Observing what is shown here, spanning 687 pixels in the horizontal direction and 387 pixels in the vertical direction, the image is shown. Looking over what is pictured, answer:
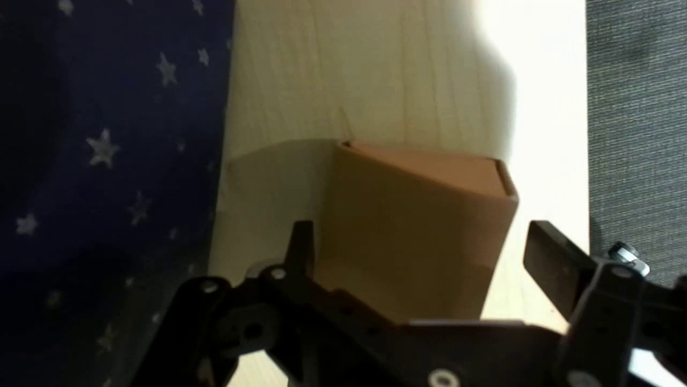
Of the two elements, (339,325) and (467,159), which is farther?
(467,159)

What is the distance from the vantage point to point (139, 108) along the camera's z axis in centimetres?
10.2

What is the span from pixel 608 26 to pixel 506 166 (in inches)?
38.82

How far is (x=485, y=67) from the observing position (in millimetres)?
161

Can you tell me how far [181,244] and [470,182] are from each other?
0.104 meters

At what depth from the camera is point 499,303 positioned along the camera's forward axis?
19.9 cm

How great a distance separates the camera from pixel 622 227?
3.576 feet

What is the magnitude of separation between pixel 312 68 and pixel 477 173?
7.6 centimetres

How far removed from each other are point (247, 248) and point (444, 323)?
10.9 cm

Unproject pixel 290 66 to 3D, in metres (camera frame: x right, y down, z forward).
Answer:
(-0.022, -0.051, 0.156)

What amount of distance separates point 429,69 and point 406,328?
0.109m

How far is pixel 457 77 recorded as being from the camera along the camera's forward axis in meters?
0.162

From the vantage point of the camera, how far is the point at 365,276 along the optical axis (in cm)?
15.1

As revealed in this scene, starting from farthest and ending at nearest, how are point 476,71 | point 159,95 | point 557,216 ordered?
1. point 557,216
2. point 476,71
3. point 159,95

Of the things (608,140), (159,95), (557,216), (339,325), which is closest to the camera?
(339,325)

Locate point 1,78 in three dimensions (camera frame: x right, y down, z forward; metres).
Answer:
(-0.058, -0.019, 0.066)

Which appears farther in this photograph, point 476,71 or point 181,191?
point 476,71

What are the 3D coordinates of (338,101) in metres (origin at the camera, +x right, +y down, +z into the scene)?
(-0.003, -0.038, 0.161)

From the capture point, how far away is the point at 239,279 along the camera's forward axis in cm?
18.4

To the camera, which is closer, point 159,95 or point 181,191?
point 159,95

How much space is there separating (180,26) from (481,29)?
4.37 inches

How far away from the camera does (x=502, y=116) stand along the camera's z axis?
16.8 centimetres

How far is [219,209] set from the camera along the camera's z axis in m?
0.173
